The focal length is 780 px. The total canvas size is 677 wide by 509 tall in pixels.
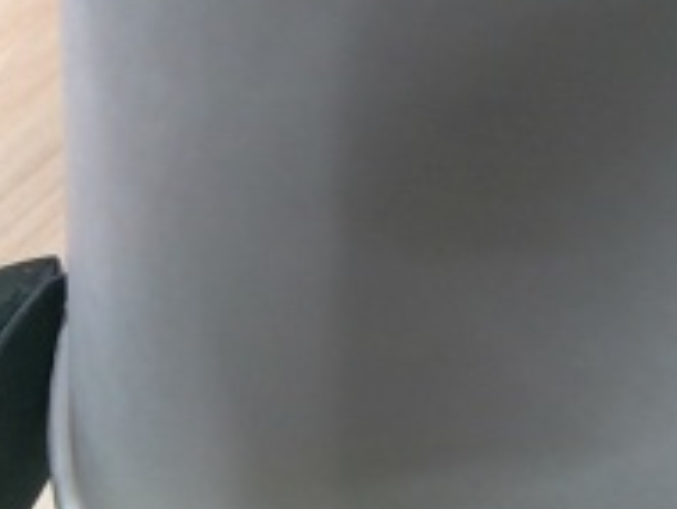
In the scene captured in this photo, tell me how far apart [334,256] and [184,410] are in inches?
0.81

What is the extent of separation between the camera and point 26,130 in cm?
34.9

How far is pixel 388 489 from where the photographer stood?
0.06 meters

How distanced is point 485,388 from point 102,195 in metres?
0.03

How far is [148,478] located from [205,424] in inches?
0.47

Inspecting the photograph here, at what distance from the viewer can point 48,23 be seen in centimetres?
38.4

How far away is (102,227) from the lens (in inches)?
2.35

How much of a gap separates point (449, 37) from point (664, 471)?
0.125ft

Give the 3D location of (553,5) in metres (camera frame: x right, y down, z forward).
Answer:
(0.011, -0.013, 0.041)

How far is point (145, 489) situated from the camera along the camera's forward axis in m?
0.07

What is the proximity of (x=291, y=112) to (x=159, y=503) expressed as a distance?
0.04 m

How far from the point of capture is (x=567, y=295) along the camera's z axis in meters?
0.05

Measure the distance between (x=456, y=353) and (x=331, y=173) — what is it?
15mm

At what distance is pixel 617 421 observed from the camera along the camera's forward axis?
0.06 m

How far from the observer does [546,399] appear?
5.4cm

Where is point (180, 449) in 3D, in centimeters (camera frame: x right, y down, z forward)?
(-1.3, 1.6, 6.4)

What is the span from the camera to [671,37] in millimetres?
41

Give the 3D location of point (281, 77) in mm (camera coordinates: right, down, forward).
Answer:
(-3, -10, 45)
